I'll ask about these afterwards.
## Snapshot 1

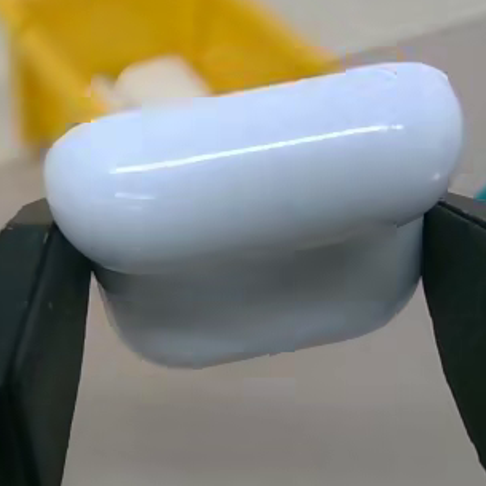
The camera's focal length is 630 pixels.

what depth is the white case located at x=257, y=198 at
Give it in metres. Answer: Around 0.074 m.
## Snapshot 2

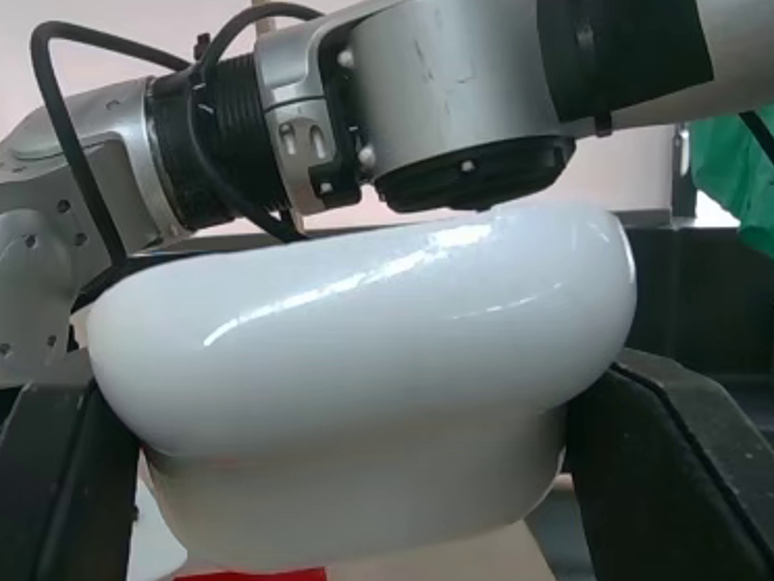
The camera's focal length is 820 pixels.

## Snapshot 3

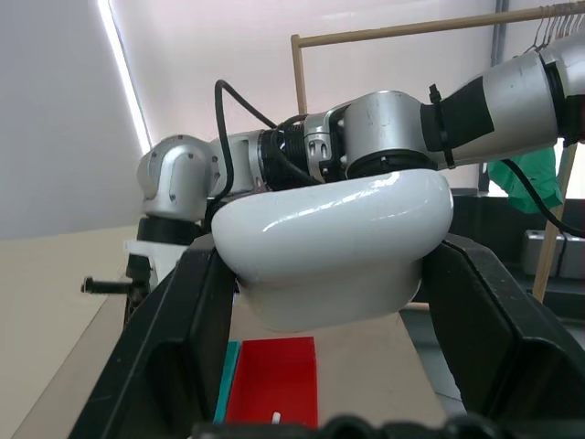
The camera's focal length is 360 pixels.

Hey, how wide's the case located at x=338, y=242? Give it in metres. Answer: Around 0.047 m.
